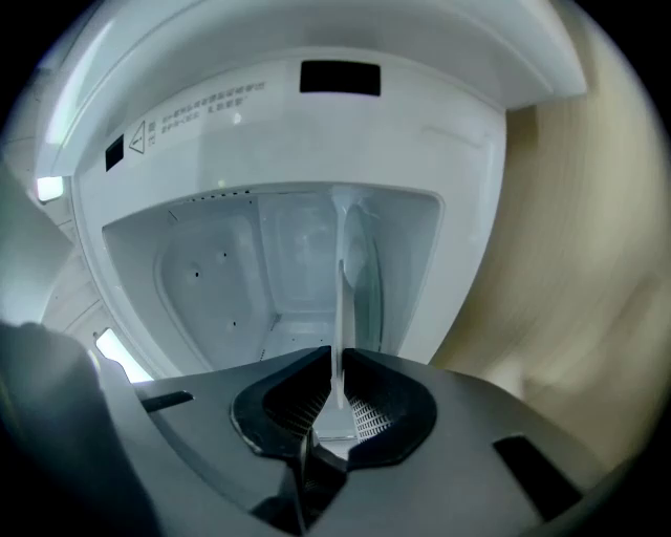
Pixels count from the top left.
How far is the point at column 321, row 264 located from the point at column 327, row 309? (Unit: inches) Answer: about 4.8 inches
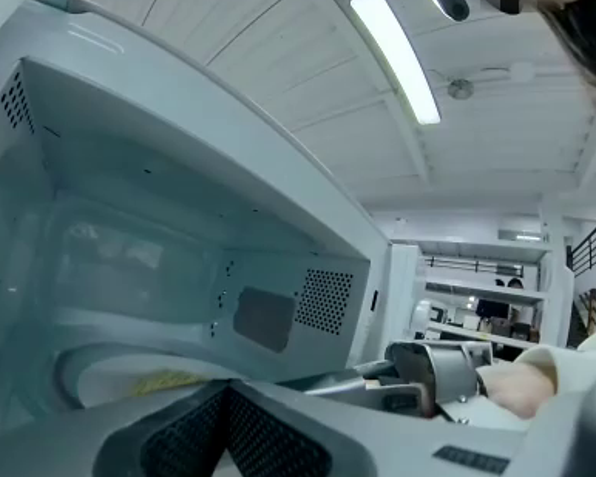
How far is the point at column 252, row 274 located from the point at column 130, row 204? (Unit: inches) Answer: about 7.7 inches
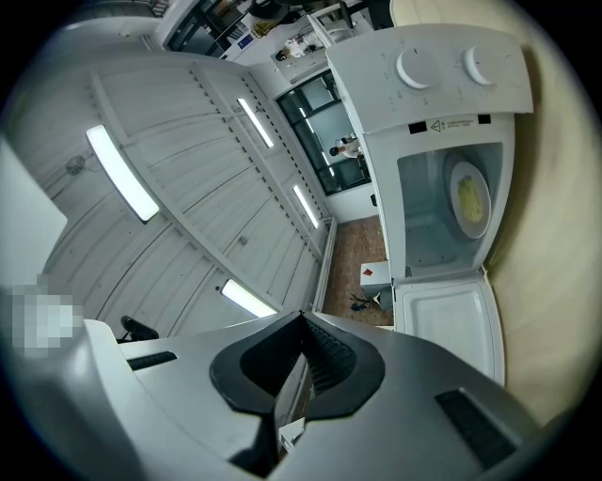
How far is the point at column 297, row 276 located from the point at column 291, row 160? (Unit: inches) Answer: about 126.2 inches
